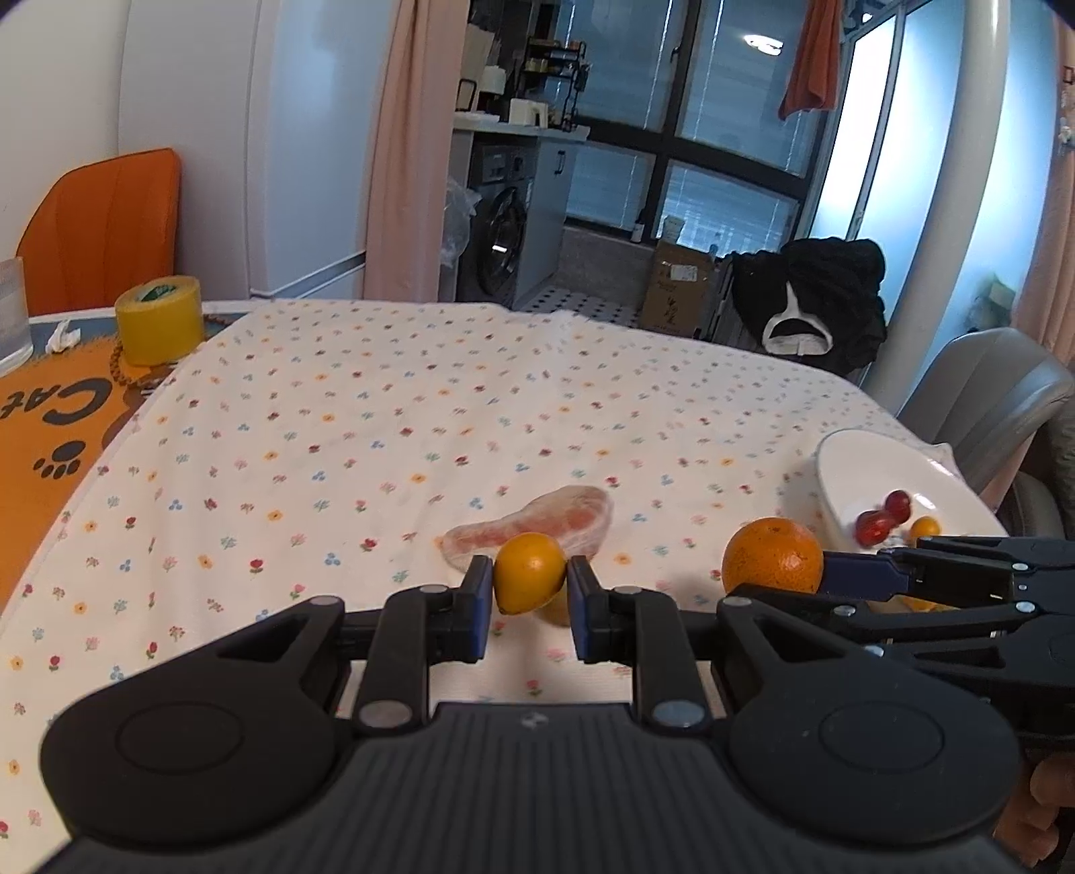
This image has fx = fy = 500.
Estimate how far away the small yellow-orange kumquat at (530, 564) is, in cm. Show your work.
Real size ≈ 2.4 cm
Opposite edges: (530, 532), (530, 612)
Apparent size = 612 - 532 = 80 px
Distance = focal length * real size / apparent size = 500 * 2.4 / 80 = 15.0 cm
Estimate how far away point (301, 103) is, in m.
0.656
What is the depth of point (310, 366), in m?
0.336
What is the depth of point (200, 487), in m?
0.213
